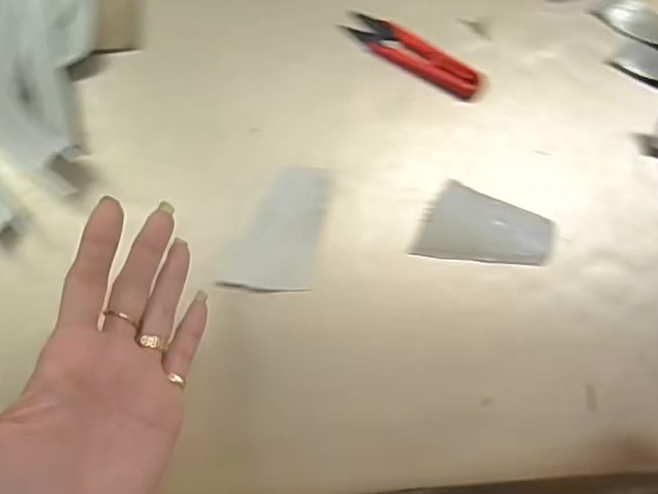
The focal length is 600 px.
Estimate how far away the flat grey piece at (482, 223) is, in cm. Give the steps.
Edge pixels: (424, 214), (545, 264)
Physical size ~ 8.7 cm
Size in the image = sqrt((545 - 424)**2 + (264 - 214)**2) = 131 px
Distance = focal length * physical size / size in the image = 600 * 8.7 / 131 = 39.8 cm
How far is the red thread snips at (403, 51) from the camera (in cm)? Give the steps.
Edge pixels: (351, 17), (481, 89)
Physical size ~ 10.2 cm
Size in the image = sqrt((481 - 351)**2 + (89 - 17)**2) = 149 px
Distance = focal length * physical size / size in the image = 600 * 10.2 / 149 = 41.1 cm
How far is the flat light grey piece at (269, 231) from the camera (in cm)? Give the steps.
Edge pixels: (290, 166), (262, 292)
Physical size ~ 8.3 cm
Size in the image = sqrt((290 - 262)**2 + (292 - 166)**2) = 129 px
Distance = focal length * physical size / size in the image = 600 * 8.3 / 129 = 38.6 cm
